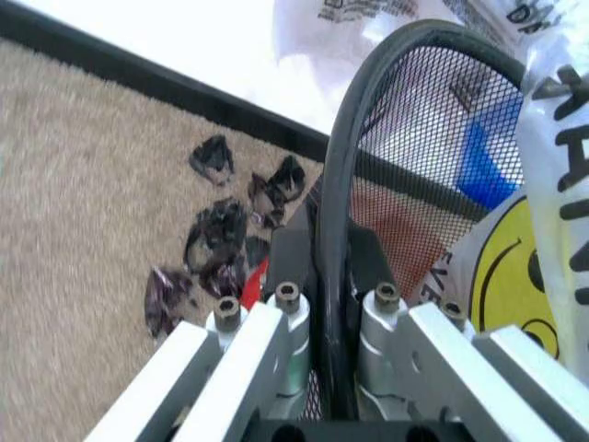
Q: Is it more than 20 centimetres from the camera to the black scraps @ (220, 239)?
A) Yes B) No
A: A
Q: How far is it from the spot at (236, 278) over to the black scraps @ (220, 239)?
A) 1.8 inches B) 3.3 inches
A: A
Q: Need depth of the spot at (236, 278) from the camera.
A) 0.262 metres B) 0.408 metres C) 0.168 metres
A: B
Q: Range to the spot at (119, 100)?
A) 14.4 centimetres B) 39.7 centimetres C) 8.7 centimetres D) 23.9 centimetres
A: B
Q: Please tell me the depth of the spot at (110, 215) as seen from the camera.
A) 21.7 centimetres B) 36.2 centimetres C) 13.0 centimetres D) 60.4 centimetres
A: B
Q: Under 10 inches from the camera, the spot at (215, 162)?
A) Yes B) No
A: B
